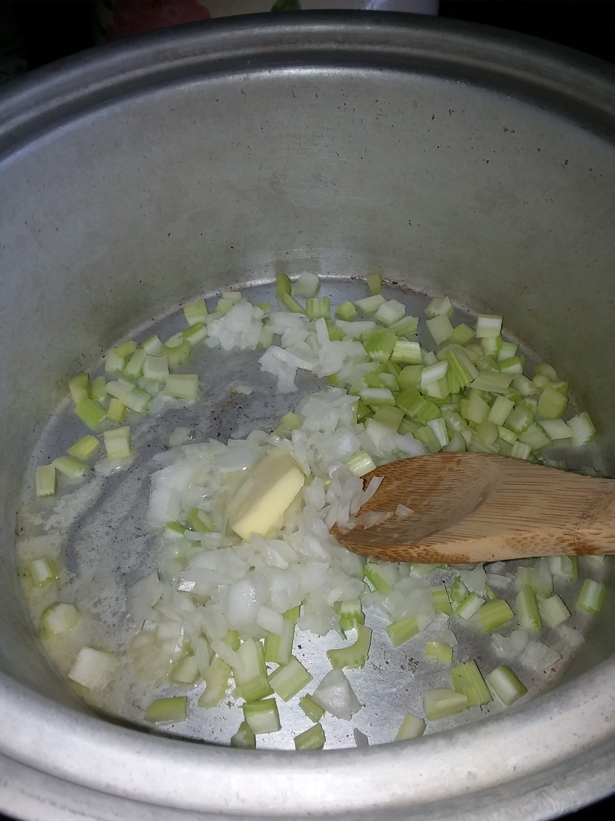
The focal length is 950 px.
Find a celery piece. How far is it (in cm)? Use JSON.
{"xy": [215, 683], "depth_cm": 31.7}
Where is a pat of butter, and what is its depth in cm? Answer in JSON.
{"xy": [265, 494], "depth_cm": 33.0}
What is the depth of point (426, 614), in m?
0.330
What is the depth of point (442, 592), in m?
0.334
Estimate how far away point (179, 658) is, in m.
0.324
